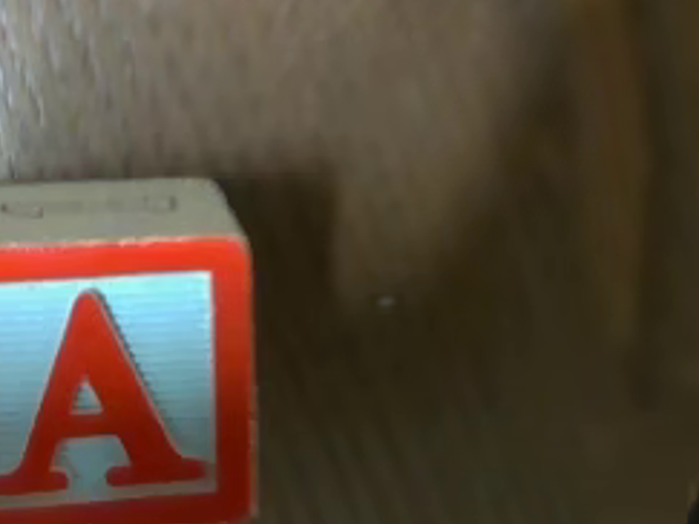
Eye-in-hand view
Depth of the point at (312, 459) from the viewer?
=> 12.8 cm
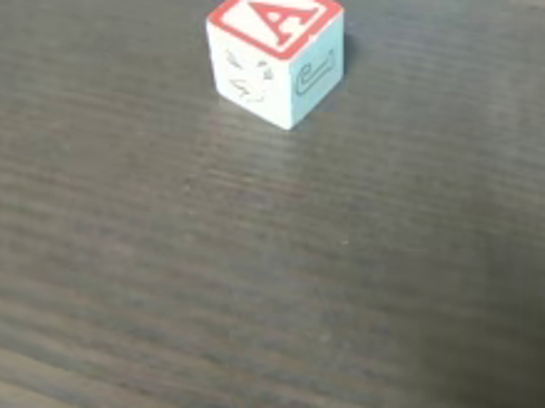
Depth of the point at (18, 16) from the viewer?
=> 28.7 cm
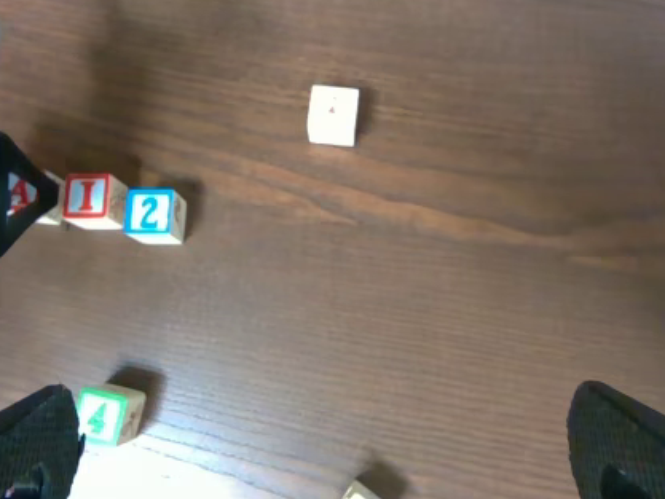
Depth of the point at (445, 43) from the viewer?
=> 36.9 cm
